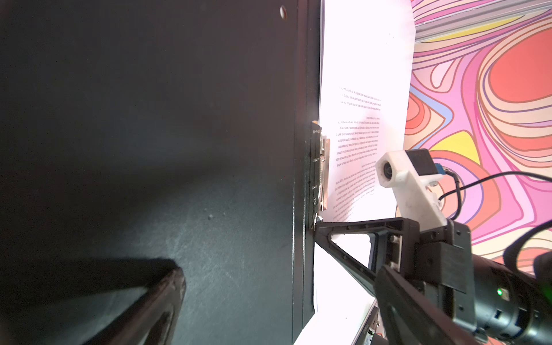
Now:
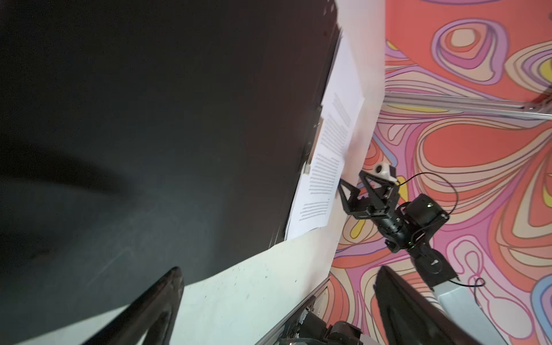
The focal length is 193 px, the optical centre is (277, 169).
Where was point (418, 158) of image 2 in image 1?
[484, 99]
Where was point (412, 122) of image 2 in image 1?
[465, 52]
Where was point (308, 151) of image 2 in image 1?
[315, 173]
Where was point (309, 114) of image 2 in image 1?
[299, 125]
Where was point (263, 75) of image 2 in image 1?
[148, 125]
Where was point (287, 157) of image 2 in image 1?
[278, 209]
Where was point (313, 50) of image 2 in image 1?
[269, 19]
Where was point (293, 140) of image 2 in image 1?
[281, 180]
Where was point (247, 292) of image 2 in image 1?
out of view
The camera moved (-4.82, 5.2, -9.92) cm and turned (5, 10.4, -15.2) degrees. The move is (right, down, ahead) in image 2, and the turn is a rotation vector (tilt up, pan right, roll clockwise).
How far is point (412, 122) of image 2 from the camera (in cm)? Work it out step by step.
In image 1: (465, 52)
Lens distortion: small, but non-square pixels can throw off triangulation
Depth by eye ≈ 76.9 cm
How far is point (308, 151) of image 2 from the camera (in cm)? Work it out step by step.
In image 1: (315, 173)
Lens distortion: small
Without the rotation = (315, 173) rotated by (-5, -10.4, 15.2) degrees = (275, 195)
Shift in y = 195 - 151 = 44 px
Pixels from centre = 195 - 169 = 26 px
Depth = (focal length × move down - pixels from centre × move ahead) / shift = (193 × 5.2 - 26 × (-9.92)) / 44 = (1003.6 - (-257.92)) / 44 = 1261.52 / 44 = 28.7 cm
